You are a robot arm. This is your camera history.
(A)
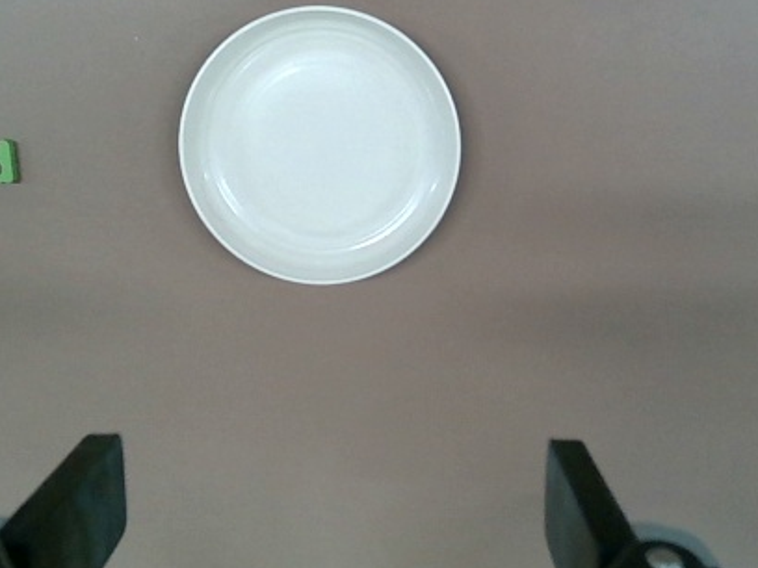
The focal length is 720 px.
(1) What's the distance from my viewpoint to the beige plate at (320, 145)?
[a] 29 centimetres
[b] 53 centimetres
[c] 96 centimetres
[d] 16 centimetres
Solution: b
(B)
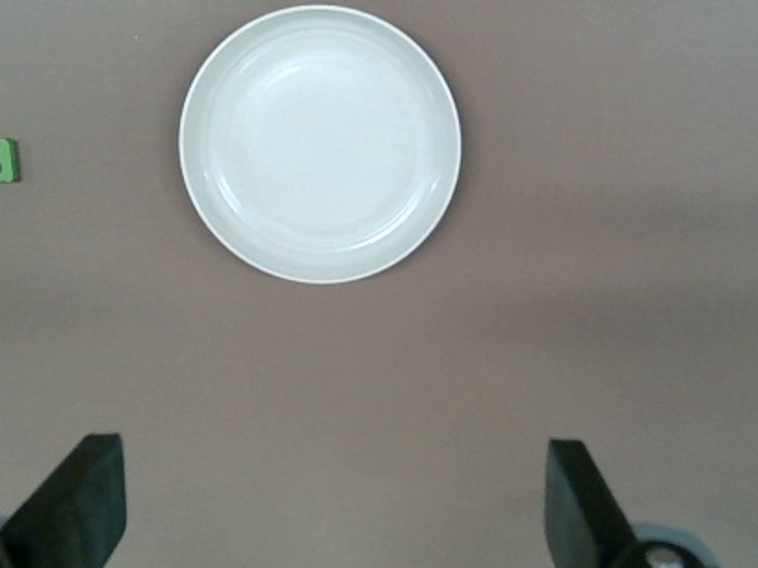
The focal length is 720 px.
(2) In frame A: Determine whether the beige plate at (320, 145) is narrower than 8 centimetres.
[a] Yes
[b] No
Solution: b
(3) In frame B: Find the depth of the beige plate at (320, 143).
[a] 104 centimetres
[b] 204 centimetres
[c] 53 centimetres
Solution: c
